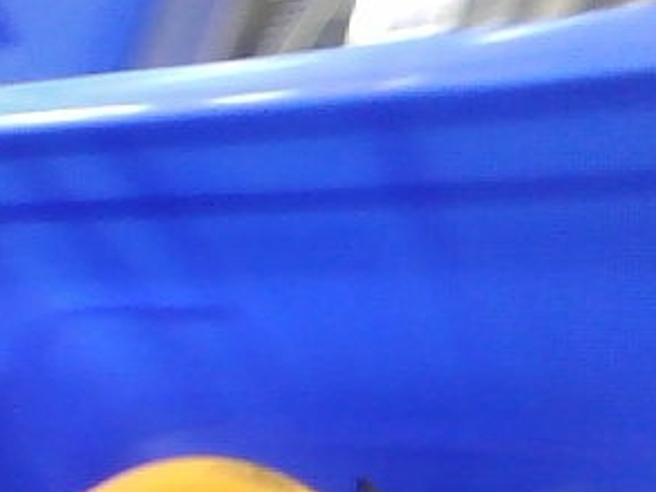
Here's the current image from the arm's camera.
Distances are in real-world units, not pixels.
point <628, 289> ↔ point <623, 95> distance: 6.3 centimetres
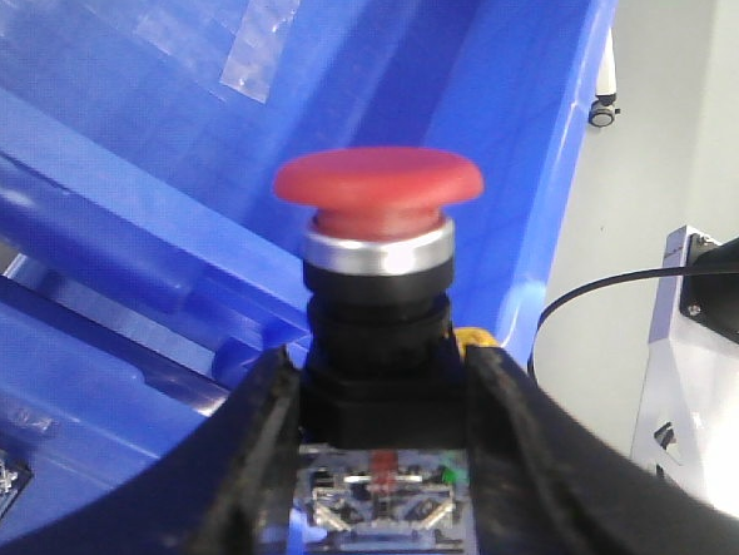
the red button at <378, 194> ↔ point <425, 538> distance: 6.3 centimetres
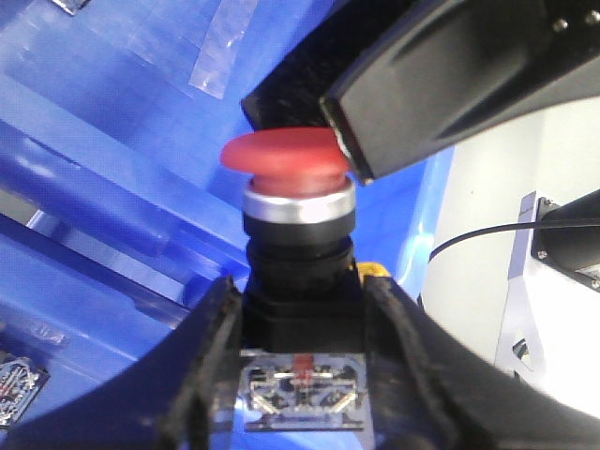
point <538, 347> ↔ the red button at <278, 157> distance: 50.5 centimetres
